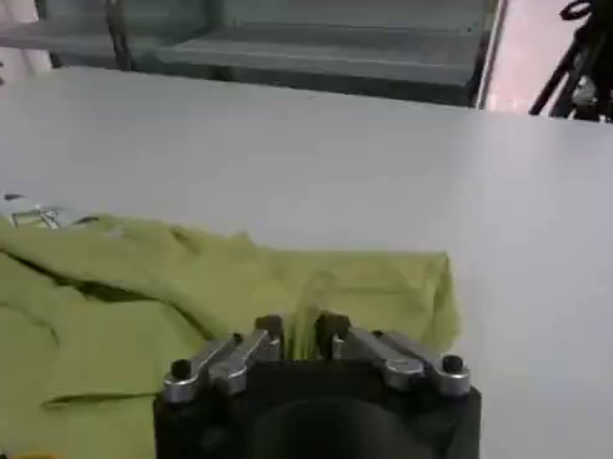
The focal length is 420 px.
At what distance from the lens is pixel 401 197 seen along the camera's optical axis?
0.37m

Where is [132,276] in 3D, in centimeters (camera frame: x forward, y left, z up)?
(27.0, 11.5, -3.1)

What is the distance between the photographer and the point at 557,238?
314 mm

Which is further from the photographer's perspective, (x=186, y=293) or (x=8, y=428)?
(x=186, y=293)

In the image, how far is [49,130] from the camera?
1.764ft

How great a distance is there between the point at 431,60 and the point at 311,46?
0.35 metres

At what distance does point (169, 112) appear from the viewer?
57.2cm

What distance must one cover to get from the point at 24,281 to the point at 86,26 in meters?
1.72

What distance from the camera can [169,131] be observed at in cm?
51.4

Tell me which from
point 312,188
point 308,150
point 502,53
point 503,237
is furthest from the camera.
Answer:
point 502,53

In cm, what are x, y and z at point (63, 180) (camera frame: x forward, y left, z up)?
(41.5, 25.0, 5.1)

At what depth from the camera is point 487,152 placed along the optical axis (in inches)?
17.18

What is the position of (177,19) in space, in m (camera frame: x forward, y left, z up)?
(1.318, 0.413, 0.673)

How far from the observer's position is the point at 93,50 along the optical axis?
134.5 centimetres

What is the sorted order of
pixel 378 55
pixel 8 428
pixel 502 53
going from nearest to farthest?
pixel 8 428 < pixel 378 55 < pixel 502 53

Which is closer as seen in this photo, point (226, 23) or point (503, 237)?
point (503, 237)

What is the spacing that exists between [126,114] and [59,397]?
1.537 feet

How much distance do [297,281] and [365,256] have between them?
52 millimetres

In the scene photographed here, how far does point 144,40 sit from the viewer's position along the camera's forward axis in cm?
120.7

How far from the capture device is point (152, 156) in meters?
0.46

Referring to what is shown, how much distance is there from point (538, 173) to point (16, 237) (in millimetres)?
453

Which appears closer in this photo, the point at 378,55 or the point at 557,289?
the point at 557,289

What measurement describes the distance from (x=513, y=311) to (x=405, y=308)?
69mm
